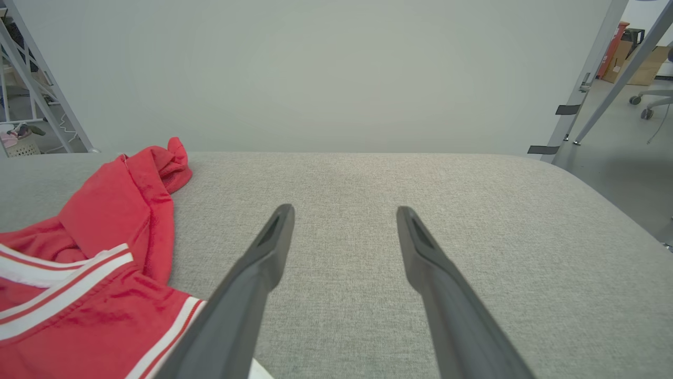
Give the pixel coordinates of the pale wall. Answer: [315, 68]
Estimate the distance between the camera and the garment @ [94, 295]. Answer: ~0.162 m
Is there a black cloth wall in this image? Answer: No
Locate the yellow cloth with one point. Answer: No yellow cloth in view, so I can't say.
